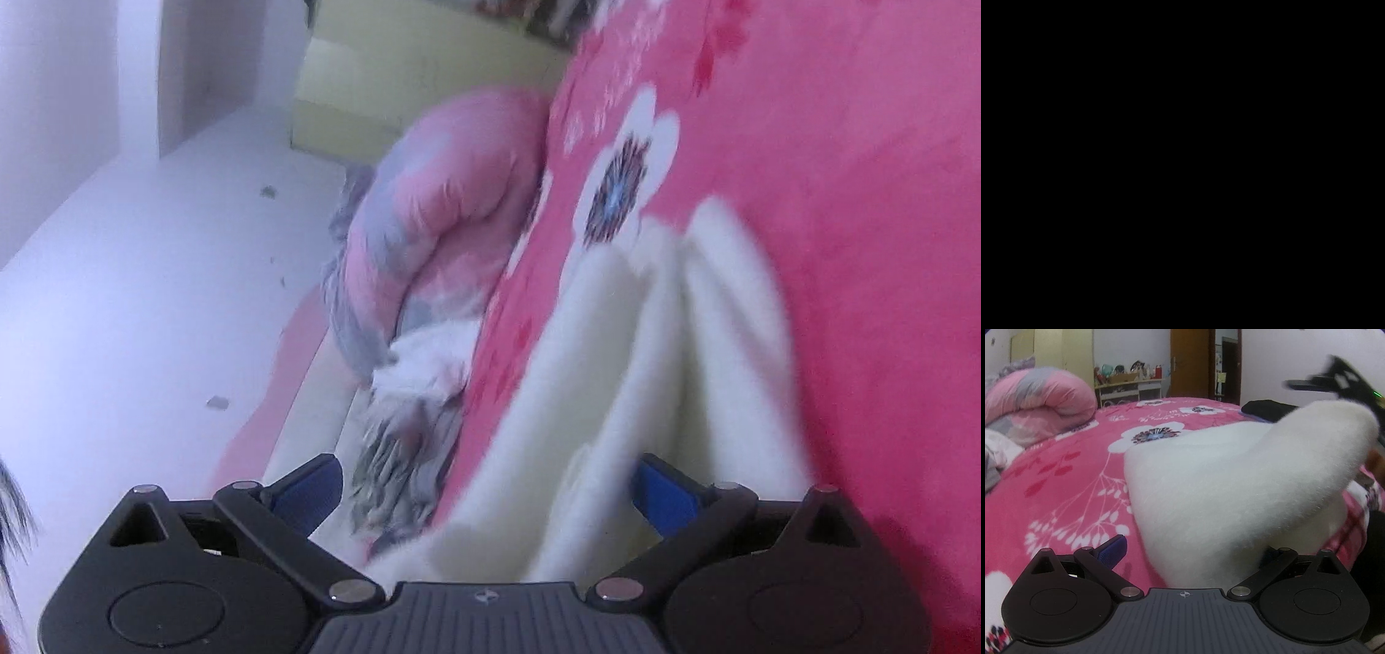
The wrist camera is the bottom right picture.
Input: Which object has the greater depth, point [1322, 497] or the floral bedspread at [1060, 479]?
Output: The floral bedspread at [1060, 479] is more distant.
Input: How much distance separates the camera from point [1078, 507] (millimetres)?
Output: Close to 232 millimetres.
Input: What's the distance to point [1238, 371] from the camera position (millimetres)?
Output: It's roughly 1833 millimetres from the lens.
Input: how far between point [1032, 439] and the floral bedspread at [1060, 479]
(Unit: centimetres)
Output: It's about 45.8 centimetres.
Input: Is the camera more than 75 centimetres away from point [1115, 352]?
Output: yes
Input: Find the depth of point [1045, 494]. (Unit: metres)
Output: 0.264 metres, roughly.
